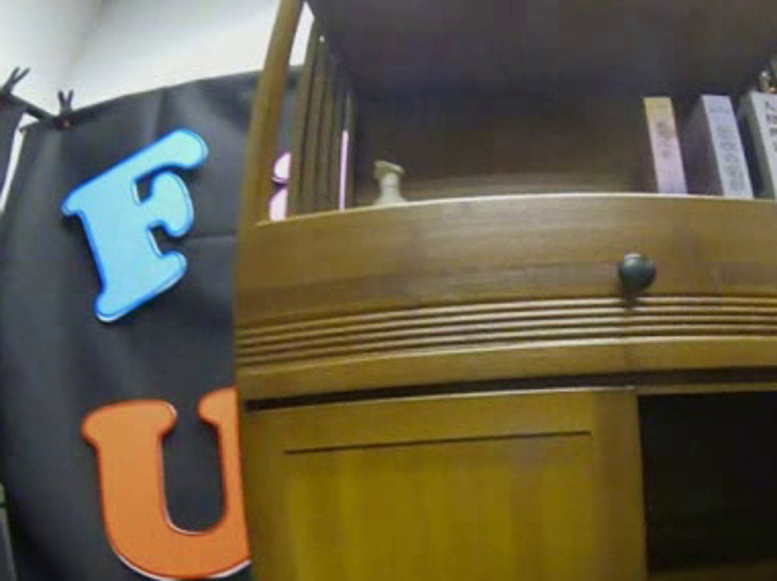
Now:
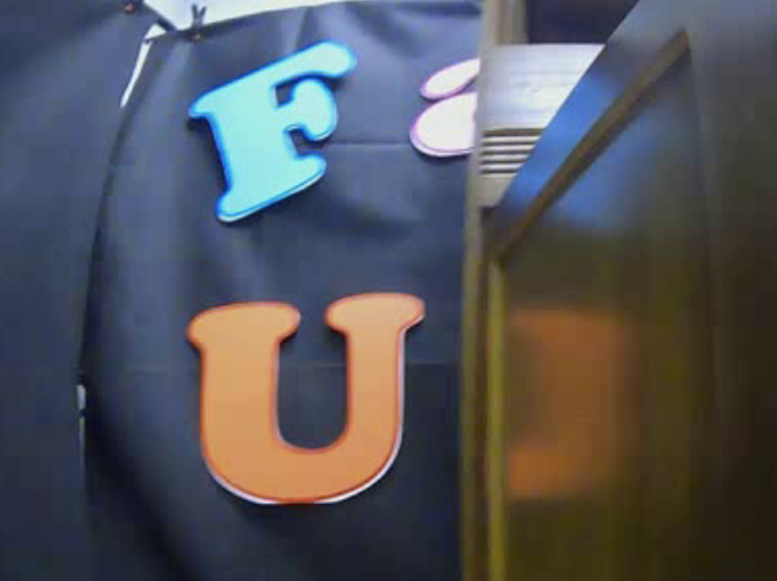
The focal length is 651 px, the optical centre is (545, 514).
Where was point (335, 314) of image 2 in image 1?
[206, 408]
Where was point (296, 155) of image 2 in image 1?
[160, 254]
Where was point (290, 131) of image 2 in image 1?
[153, 228]
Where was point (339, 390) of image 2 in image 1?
[216, 477]
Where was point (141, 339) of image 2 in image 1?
[43, 438]
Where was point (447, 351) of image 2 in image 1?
hidden
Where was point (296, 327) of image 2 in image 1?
[174, 421]
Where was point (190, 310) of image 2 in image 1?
[82, 409]
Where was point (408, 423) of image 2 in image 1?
hidden
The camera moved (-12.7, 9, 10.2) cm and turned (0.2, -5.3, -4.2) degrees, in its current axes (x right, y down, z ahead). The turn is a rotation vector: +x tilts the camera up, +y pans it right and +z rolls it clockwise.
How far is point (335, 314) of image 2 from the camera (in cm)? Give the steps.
Same point in image 1: (206, 408)
Lens distortion: too large to triangulate
Depth by eye ≈ 78.5 cm
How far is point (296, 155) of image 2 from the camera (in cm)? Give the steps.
Same point in image 1: (160, 254)
Lens distortion: too large to triangulate
Depth by eye ≈ 75.5 cm
